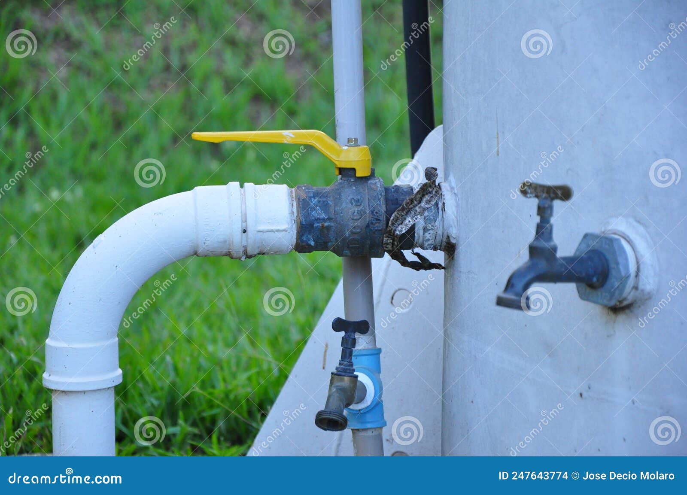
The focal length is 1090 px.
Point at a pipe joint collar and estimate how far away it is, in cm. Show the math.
Location: (82, 365)
Edge pixels: (45, 366), (118, 364)
Size in pixels = √((118 − 45)² + (366 − 364)²) = 73 px
True size ≈ 6.1 cm
Depth = focal length × true size ÷ size in pixels = 1090 × 6.1 ÷ 73 = 91.1 cm
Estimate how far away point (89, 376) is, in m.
0.909
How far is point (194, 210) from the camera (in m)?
0.907
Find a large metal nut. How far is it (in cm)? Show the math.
Location: (615, 270)
Edge pixels: (606, 234), (613, 307)
Size in pixels = √((613 − 606)² + (307 − 234)²) = 73 px
True size ≈ 5.3 cm
Depth = focal length × true size ÷ size in pixels = 1090 × 5.3 ÷ 73 = 79.1 cm
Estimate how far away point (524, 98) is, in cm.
84.4
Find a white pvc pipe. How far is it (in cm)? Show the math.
Location: (126, 275)
Edge pixels: (53, 450), (245, 184)
Size in pixels = √((245 − 53)² + (450 − 184)²) = 328 px
True size ≈ 27.5 cm
Depth = focal length × true size ÷ size in pixels = 1090 × 27.5 ÷ 328 = 91.4 cm
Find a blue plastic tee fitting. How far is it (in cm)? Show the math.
Location: (376, 406)
Edge pixels: (367, 428), (369, 349)
Size in pixels = √((369 − 367)² + (428 − 349)²) = 79 px
True size ≈ 7.0 cm
Depth = focal length × true size ÷ size in pixels = 1090 × 7.0 ÷ 79 = 96.6 cm
